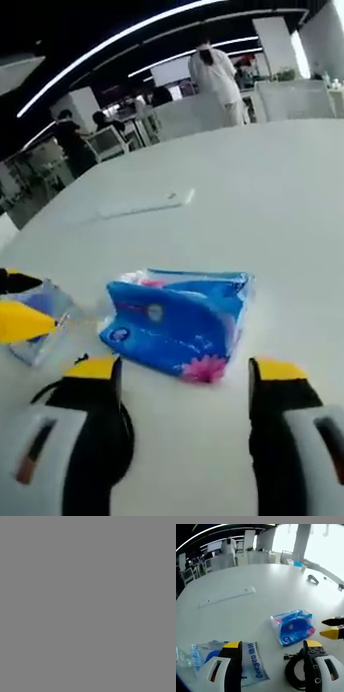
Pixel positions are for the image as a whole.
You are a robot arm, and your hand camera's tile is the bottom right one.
Comparing the flat bag @ x=243, y=663 and the tissue pack @ x=293, y=626, the smaller distance from the camera belongs to the flat bag.
The depth of the table @ x=267, y=583 is 16.2 inches.
The camera sees point x=227, y=572 at a depth of 23.2 inches.
The distance separating point x=263, y=561 and point x=291, y=657 is roughly 57.9 inches.
